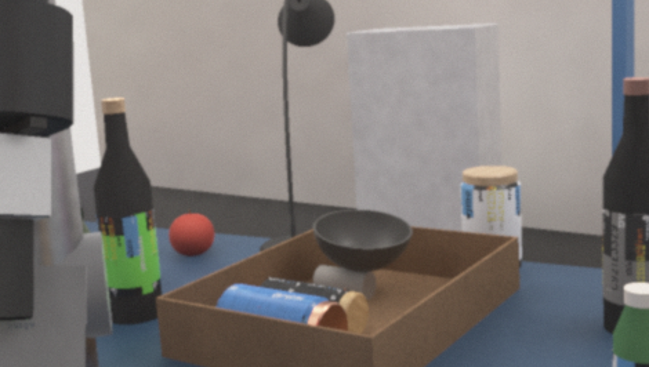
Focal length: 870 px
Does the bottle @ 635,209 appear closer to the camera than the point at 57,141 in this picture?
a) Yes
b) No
b)
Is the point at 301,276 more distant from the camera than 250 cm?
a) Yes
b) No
b)
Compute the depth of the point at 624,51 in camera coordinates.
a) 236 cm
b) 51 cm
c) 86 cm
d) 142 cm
a)
